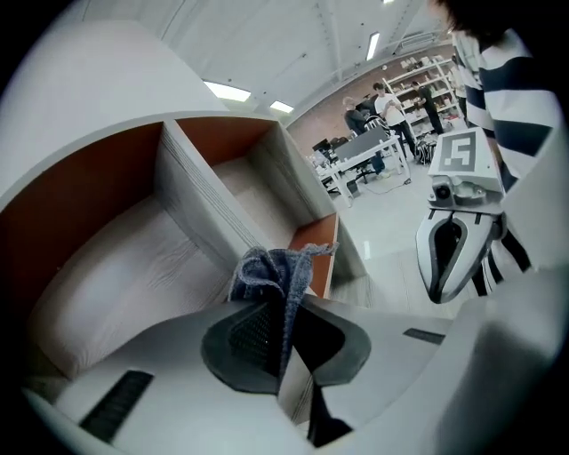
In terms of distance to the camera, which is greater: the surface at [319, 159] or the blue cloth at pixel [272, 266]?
the surface at [319, 159]

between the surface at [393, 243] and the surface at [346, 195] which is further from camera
the surface at [346, 195]

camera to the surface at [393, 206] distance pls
approx. 1.61 m

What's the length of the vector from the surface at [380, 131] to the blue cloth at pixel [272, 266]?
approx. 2.35 m

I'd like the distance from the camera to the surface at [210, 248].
approx. 0.17 m

